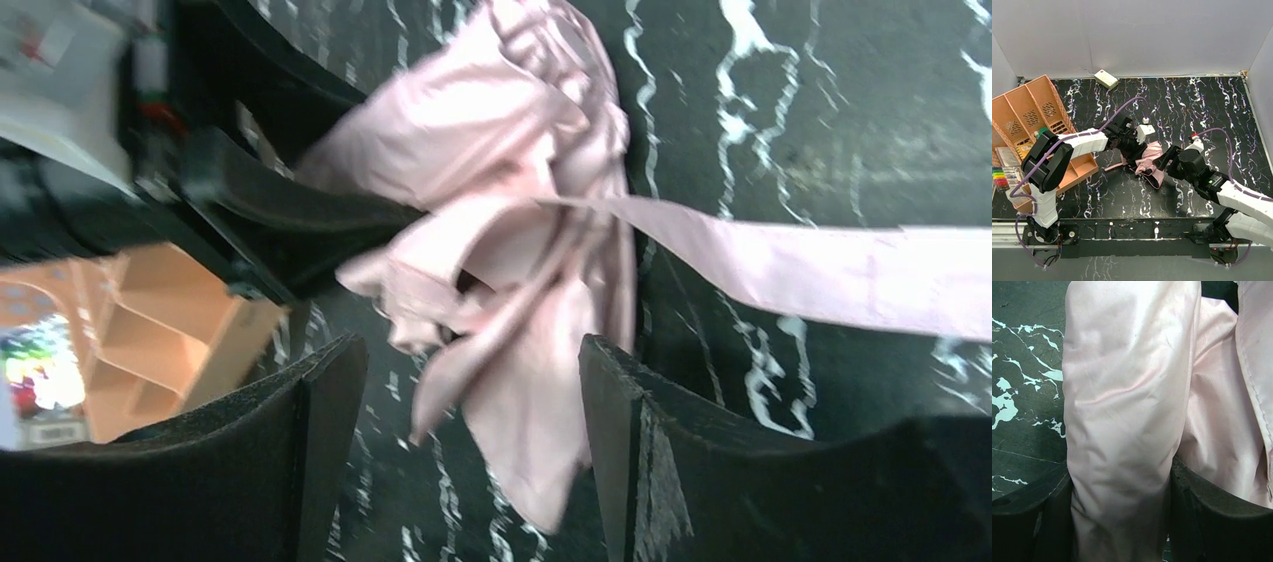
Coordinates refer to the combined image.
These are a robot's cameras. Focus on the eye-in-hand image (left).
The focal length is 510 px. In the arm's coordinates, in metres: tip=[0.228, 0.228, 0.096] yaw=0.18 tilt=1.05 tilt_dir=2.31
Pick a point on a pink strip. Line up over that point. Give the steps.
Pink strip: at (819, 275)
Going straight down, the gripper lands at: (551, 331)
Error right in the picture ≈ 0.075 m
Error up in the picture ≈ 0.020 m
Picture right, in the arm's axes = (cos(yaw), sin(yaw)) = (cos(0.18), sin(0.18)) = (0.984, 0.179)
Picture up, in the arm's axes = (-sin(yaw), cos(yaw)) = (-0.179, 0.984)
Move = error right × picture right + error up × picture up = 0.075 × (0.984, 0.179) + 0.020 × (-0.179, 0.984) = (0.070, 0.033) m
Goal = tip + move = (0.228, 0.228) + (0.070, 0.033) = (0.298, 0.261) m
Length of the move = √(0.070² + 0.033²) = 0.077 m
Lined up to begin with (within 0.02 m)? 0.077 ≥ 0.02, so no
